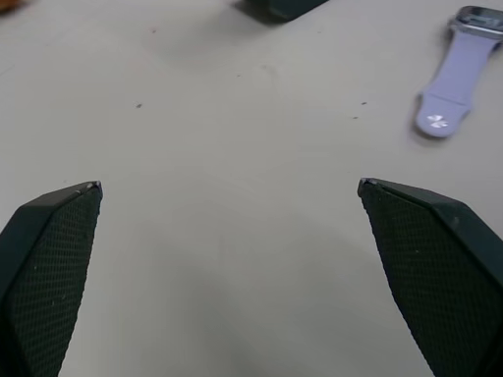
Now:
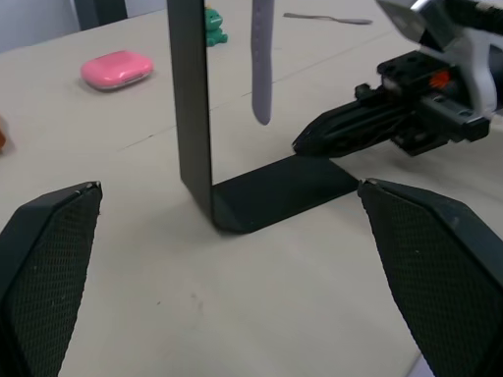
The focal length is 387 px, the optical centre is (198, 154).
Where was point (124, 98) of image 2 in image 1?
out of view
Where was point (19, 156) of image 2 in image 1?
[45, 3]
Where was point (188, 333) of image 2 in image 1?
[271, 88]
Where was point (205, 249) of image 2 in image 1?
[261, 37]
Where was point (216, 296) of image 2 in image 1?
[283, 64]
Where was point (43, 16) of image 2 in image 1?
out of view
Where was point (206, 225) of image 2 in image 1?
[254, 22]
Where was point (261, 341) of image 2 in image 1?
[328, 83]
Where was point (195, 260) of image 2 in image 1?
[256, 46]
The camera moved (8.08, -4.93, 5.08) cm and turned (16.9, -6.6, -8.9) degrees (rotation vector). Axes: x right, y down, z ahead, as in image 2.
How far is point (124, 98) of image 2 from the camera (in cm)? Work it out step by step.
Same point in image 1: out of view, so can't triangulate
Depth: about 43.4 cm
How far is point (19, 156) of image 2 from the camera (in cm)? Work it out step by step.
Same point in image 1: (45, 3)
Lens distortion: small
With the camera's turn undone = (45, 3) rotated by (-16.9, 6.6, 8.9) degrees = (117, 111)
Disparity in x = 117 - 19 = 98 px
Pixels from centre = 117 - 198 = -81 px
Depth = (focal length * move right - pixels from centre * move ahead) / disparity = (387 * 8.08 - (-81) * 5.08) / 98 = (3126.96 - (-411.48)) / 98 = 3538.44 / 98 = 36.1 cm
